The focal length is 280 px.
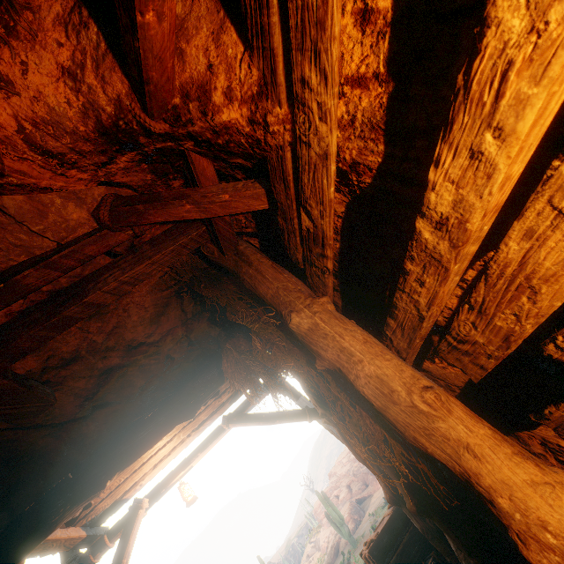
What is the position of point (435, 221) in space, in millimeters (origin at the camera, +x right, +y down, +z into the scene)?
(606, -238, 1111)

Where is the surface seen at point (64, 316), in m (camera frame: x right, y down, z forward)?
(-1.65, 0.26, 2.14)

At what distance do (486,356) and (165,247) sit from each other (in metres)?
2.39

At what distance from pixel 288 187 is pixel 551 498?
6.62 feet

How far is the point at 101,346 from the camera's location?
115 inches

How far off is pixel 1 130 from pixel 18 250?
0.85 meters

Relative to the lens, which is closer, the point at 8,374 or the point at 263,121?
the point at 263,121

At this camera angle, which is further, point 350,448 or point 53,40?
point 350,448

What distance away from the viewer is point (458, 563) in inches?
156

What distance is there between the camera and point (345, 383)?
2.19 meters

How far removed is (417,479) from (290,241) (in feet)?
9.30

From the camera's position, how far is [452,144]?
906 millimetres

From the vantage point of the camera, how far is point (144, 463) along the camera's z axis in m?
5.11

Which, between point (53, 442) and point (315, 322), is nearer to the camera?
point (315, 322)

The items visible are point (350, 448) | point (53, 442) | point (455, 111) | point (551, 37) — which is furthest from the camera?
point (350, 448)

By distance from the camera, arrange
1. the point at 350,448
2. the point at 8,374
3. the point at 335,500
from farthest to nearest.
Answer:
1. the point at 335,500
2. the point at 350,448
3. the point at 8,374

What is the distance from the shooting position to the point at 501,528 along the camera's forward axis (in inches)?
109

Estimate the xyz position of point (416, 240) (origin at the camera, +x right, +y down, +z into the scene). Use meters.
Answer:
(0.59, -0.18, 1.23)

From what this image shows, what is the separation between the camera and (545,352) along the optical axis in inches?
44.2

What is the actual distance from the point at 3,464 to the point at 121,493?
3.01m

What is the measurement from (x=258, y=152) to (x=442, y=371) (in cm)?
216

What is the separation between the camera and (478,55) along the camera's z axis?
2.43 feet

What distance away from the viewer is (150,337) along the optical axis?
323cm
